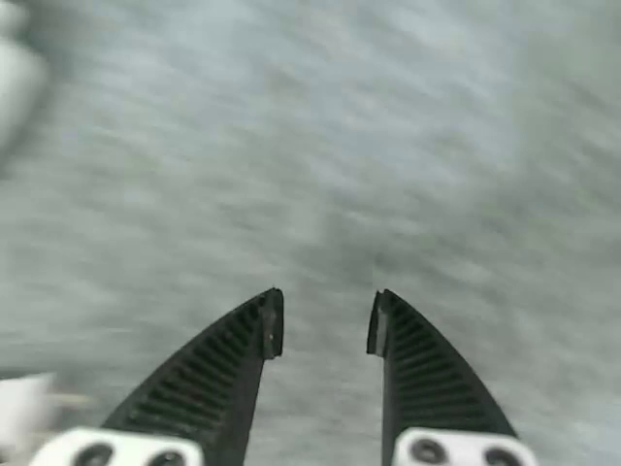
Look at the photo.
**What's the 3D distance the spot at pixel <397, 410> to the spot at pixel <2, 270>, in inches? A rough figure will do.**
About 5 in

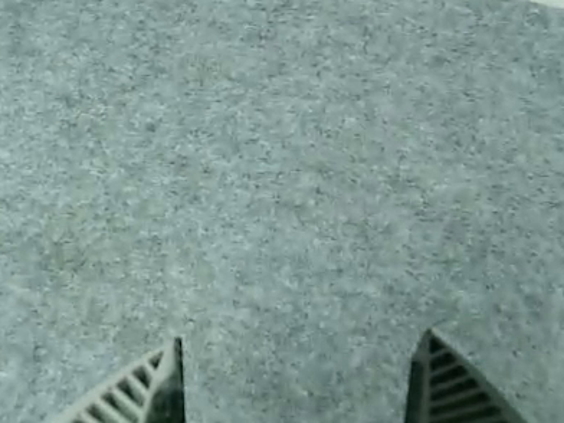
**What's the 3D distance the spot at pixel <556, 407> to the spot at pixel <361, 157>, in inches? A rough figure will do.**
About 4 in

